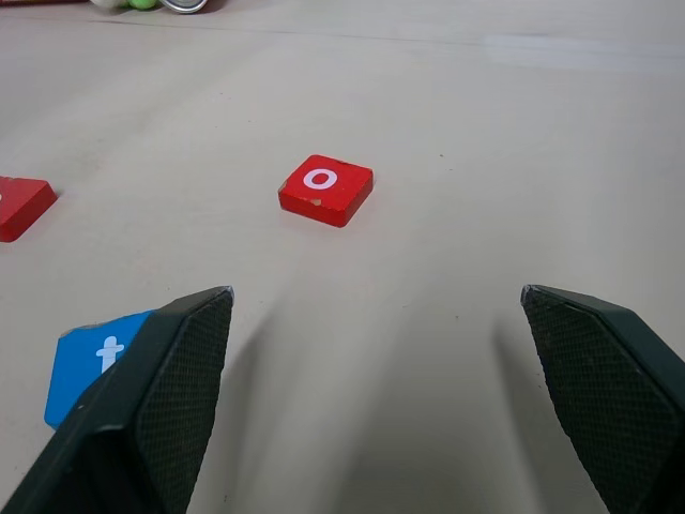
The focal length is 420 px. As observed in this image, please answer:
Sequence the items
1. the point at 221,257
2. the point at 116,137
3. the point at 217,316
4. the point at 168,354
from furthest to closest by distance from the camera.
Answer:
the point at 116,137, the point at 221,257, the point at 217,316, the point at 168,354

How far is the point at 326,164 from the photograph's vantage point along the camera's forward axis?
0.172 metres

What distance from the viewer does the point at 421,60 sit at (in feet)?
0.845

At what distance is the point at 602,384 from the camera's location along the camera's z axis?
71 mm

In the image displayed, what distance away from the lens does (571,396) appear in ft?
0.264

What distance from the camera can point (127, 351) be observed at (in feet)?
0.215

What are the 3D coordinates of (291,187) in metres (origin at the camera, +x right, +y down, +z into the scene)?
(-0.017, -0.026, 0.162)

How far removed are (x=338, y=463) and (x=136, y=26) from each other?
36.9cm

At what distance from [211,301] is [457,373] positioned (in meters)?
0.068

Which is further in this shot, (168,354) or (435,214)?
(435,214)

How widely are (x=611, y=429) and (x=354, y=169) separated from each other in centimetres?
12.5

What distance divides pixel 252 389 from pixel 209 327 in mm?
36

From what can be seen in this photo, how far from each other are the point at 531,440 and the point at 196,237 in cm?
12.4

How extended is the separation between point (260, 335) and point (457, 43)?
0.808 feet

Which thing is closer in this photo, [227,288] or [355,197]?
[227,288]

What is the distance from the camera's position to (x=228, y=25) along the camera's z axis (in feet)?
1.059

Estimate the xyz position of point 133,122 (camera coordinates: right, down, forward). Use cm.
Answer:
(-10.7, -7.0, 22.0)

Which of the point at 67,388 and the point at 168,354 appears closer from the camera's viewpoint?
the point at 168,354

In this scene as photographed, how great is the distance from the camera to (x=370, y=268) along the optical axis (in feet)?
0.463

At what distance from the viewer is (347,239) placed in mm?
152

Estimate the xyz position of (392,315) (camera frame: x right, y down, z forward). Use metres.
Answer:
(0.016, 0.018, 0.127)

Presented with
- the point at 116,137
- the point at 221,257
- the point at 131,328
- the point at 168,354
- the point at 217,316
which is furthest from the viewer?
the point at 116,137

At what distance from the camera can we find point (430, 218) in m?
0.157
